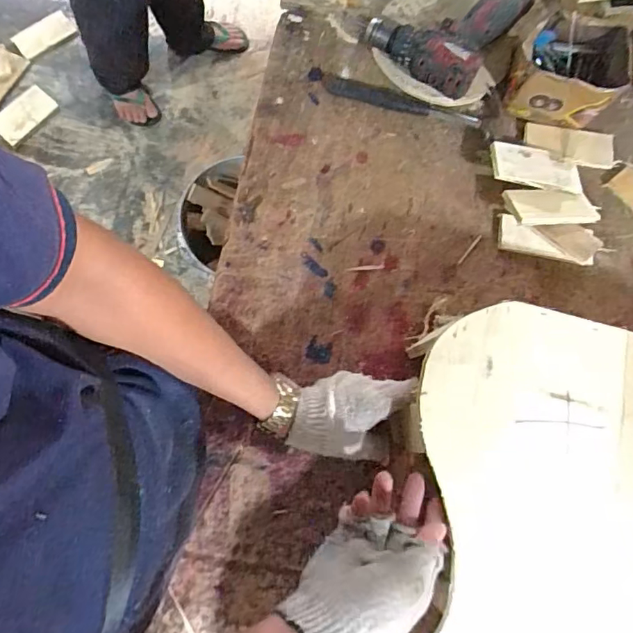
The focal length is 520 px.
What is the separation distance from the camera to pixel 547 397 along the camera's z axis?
0.489m

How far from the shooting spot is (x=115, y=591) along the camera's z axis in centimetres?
34.6

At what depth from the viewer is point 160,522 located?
39.5 cm

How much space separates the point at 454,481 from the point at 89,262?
0.354m

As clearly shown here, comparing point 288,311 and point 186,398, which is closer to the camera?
point 186,398

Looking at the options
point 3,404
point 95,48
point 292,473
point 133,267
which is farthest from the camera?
point 95,48

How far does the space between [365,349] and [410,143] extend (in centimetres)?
27.0

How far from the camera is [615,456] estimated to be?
0.489m

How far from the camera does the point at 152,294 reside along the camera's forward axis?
1.328ft

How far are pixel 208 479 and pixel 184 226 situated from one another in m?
0.654

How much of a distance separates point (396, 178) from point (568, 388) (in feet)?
1.015

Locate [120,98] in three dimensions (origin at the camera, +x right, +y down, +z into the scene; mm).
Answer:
(-554, -616, 1362)

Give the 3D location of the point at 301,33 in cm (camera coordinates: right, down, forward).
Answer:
(-2.0, -39.0, 67.0)

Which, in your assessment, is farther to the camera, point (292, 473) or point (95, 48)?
point (95, 48)

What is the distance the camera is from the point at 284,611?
0.390 m

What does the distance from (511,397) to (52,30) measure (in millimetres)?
1615

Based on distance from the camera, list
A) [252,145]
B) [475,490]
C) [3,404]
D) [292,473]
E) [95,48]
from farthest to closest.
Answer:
[95,48] > [252,145] > [292,473] > [475,490] > [3,404]

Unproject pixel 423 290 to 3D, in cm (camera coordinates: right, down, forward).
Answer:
(12.6, -3.4, 62.3)

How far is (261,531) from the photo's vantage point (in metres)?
0.564

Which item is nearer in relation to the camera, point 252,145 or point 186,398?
point 186,398

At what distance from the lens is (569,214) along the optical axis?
0.617m

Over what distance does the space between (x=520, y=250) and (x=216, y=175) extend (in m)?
0.717

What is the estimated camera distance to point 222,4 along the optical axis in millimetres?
1423
